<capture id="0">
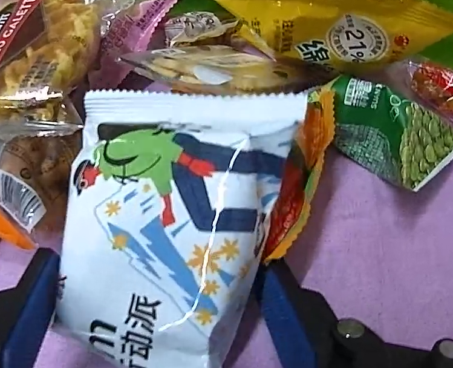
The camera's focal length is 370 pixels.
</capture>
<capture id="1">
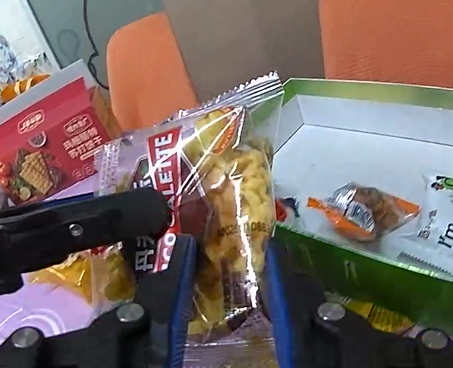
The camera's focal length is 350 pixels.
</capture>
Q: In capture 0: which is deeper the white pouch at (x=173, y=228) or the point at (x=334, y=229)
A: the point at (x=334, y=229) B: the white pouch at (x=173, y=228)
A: A
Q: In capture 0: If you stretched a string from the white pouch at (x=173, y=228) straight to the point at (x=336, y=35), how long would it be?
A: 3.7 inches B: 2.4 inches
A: A
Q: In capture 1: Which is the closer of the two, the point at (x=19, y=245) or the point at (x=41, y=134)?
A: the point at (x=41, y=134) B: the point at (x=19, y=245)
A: B
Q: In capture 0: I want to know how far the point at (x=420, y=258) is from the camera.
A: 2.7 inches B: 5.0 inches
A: B
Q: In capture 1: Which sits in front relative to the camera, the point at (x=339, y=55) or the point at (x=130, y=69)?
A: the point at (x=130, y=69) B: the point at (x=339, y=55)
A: B
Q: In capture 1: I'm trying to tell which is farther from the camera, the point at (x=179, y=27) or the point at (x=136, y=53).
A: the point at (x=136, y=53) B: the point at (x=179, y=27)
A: A
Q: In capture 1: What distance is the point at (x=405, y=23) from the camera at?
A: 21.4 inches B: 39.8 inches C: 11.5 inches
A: A
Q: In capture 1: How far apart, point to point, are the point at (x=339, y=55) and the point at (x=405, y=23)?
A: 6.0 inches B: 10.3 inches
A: A
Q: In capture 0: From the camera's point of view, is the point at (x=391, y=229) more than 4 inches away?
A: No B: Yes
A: B
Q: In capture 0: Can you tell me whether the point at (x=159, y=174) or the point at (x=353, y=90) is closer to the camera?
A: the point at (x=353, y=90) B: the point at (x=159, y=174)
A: B
